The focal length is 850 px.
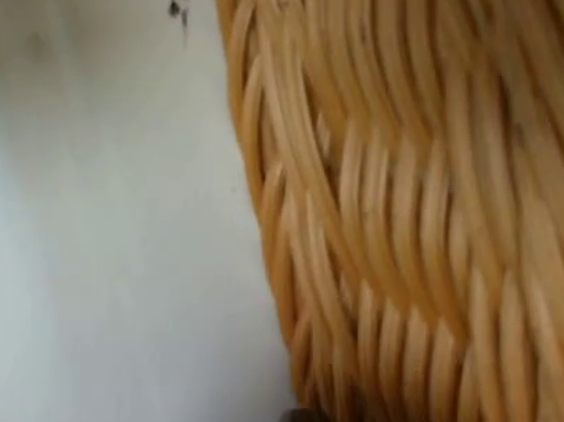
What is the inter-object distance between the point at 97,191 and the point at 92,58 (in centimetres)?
1.8

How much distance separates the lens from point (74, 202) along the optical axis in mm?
115

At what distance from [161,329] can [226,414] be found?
0.021m

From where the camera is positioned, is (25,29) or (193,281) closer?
(25,29)

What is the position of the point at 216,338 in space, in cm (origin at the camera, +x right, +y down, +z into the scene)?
(-1.0, 2.0, 13.5)

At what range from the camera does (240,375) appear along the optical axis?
0.139 metres

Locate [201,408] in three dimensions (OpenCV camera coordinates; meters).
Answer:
(-0.013, 0.031, 0.134)

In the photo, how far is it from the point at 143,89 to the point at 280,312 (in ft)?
0.136

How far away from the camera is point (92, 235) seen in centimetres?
11.8

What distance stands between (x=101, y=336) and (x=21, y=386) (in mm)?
14

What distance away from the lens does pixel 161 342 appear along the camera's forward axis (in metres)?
0.127

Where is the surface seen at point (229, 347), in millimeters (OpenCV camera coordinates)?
(-9, 22, 137)

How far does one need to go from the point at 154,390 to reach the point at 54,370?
0.018 meters

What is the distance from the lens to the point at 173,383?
5.09 inches

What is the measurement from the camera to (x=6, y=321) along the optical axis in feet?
0.356

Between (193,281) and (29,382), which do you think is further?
(193,281)

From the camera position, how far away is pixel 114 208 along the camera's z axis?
4.73 inches

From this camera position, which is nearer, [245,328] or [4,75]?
[4,75]

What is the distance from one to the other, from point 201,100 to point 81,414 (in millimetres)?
50

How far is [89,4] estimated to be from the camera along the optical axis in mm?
116

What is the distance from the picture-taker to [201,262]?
0.133 metres
